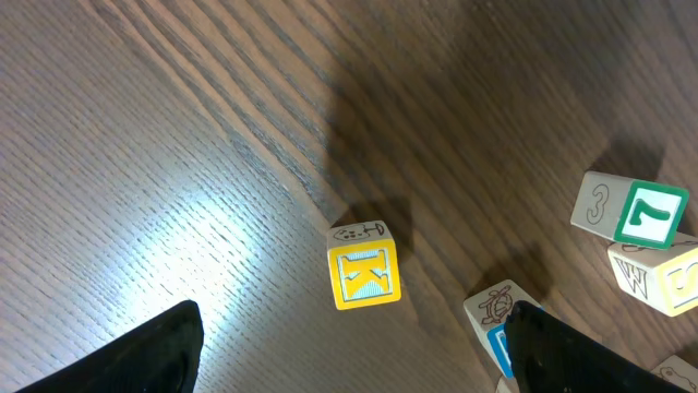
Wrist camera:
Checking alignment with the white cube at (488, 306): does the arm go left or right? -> Right.
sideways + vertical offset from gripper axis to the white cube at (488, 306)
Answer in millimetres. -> 72 millimetres right; 59 millimetres down.
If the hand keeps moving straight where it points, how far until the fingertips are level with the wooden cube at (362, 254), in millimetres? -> Around 57 millimetres.
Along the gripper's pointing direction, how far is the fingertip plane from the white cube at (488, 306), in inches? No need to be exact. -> Around 3 inches.
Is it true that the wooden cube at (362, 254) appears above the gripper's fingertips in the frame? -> Yes.
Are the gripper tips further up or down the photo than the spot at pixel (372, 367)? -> Up.
